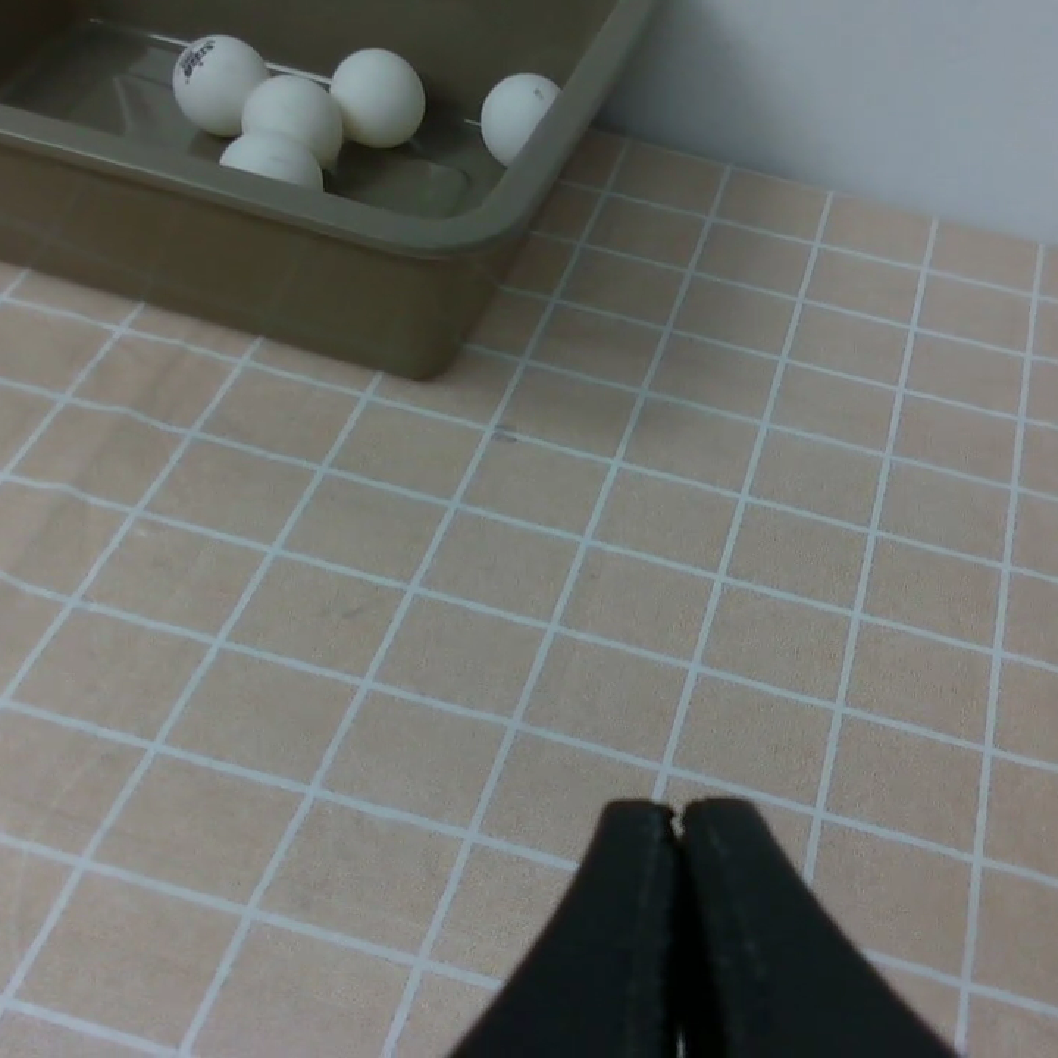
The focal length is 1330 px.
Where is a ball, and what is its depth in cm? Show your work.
Pixel: (373, 83)
Edges: (342, 111), (421, 83)
Apparent size = sqrt((421 - 342)^2 + (111 - 83)^2) = 84 px
Real size ≈ 3.5 cm
Depth = focal length * real size / apparent size = 1330 * 3.5 / 84 = 55.4 cm
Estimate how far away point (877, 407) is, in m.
0.514
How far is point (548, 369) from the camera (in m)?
0.508
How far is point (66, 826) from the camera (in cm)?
36.8
